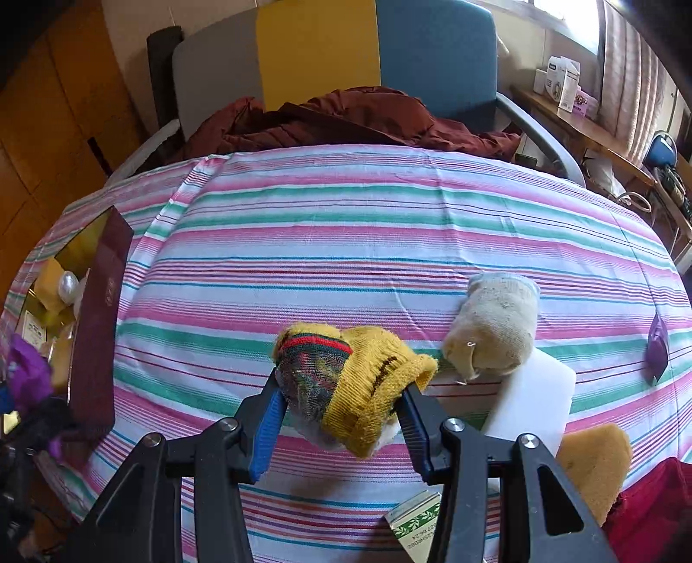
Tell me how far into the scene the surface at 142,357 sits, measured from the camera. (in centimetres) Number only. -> 17.7
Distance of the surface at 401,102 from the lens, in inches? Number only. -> 13.9
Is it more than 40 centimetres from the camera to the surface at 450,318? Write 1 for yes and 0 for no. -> 0
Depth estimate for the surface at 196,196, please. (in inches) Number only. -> 11.8
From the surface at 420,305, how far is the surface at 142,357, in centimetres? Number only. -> 23.2
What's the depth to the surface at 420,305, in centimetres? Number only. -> 18.9
